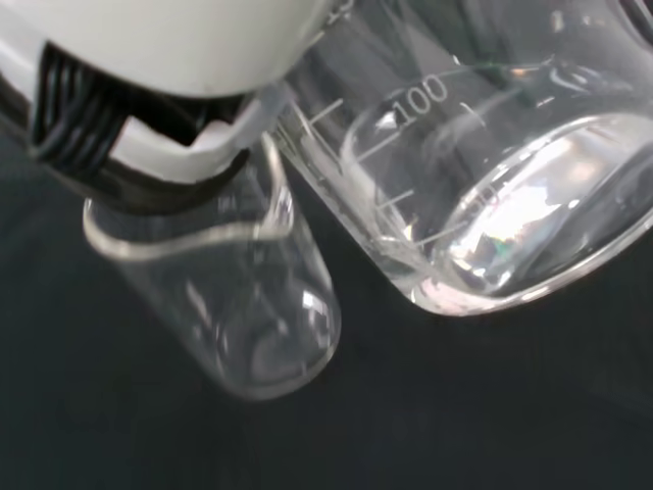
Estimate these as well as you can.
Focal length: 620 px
### distance from camera to the spot at pixel x=44, y=324? Use cm. Reply in plain English.
32cm, roughly.

### How far from the camera would you say the spot at pixel x=478, y=441 is? Use cm. Reply in plain English.
The camera is 23cm from the spot at pixel x=478, y=441.

### How much farther from the viewer is the spot at pixel x=17, y=230 than the spot at pixel x=570, y=332? Use cm. Reply in plain English.
The spot at pixel x=17, y=230 is 13cm farther back.

